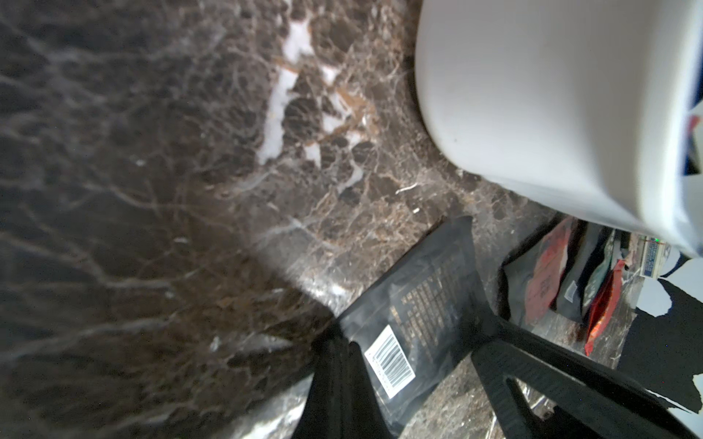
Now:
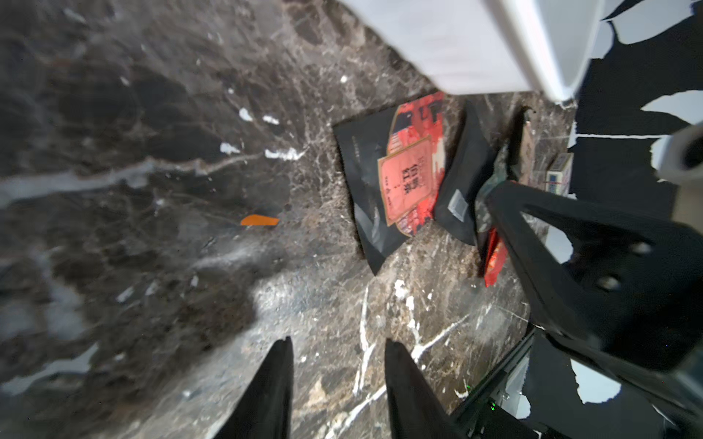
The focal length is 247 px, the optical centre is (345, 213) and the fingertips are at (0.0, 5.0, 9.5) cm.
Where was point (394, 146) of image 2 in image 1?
[538, 268]
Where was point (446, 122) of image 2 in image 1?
[570, 229]
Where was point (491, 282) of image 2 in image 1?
[590, 347]
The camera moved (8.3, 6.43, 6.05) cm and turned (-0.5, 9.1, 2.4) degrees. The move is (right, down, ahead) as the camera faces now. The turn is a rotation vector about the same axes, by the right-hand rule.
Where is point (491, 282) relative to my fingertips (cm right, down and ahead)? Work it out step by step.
In image 1: (590, 347)
Lens distortion: small, but non-square pixels can throw off triangulation
Depth by eye: about 27.7 cm
Right of the camera: about 16.5 cm
Down from the camera: about 7.3 cm
Offset = (right, down, depth) - fingertips = (16.5, 7.3, 27.7) - (0.0, 5.0, 9.5) = (16.5, 2.3, 18.2) cm
If I closed now, would that point be between the fingertips? no
